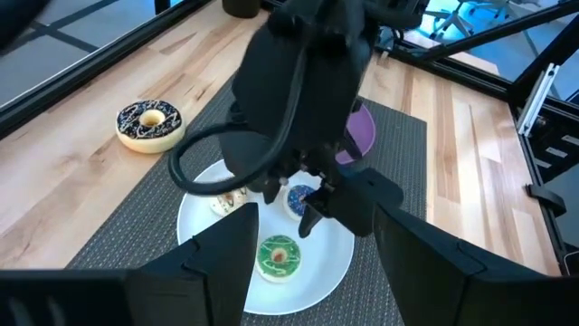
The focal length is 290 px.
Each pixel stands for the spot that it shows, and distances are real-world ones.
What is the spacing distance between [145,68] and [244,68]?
40.3cm

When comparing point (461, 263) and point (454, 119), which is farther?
point (454, 119)

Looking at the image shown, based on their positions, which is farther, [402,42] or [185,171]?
[402,42]

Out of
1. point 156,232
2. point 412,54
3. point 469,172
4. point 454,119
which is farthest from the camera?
point 412,54

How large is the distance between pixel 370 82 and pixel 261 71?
49.9 cm

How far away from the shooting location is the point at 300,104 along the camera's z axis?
14.8 centimetres

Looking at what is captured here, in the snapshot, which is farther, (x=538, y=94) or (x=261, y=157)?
(x=538, y=94)

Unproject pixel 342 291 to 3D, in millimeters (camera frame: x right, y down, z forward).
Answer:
(55, 136, 318)

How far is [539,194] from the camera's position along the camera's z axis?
0.484m

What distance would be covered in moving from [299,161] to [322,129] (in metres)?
0.061

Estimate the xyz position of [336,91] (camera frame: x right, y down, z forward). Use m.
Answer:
(0.022, -0.037, 0.144)

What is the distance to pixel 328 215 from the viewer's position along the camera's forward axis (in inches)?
9.38

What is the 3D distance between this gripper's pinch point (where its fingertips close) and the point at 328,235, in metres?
0.249

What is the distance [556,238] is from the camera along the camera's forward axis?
438 millimetres

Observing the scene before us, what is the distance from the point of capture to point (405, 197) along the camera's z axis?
0.423 metres

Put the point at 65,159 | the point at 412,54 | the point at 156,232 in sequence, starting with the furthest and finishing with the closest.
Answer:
the point at 412,54
the point at 65,159
the point at 156,232

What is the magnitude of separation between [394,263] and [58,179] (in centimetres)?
37.7

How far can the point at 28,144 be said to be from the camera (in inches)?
13.53

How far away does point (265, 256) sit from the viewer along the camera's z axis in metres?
0.302

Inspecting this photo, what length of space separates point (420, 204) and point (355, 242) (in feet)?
0.422

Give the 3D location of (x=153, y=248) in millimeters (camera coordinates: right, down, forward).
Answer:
(-144, 86, 303)

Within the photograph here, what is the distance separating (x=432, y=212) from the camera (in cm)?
41.7

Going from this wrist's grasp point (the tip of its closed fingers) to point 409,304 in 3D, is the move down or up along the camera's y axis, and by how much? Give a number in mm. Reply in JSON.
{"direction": "down", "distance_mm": 19}

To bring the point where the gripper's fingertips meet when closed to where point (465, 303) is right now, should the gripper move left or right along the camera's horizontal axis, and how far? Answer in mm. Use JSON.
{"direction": "right", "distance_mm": 24}

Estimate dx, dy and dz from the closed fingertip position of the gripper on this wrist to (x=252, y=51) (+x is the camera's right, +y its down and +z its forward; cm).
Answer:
(-2.9, -7.6, 3.5)

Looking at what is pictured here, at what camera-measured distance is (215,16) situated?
622 millimetres

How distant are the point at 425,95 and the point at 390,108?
0.118 m
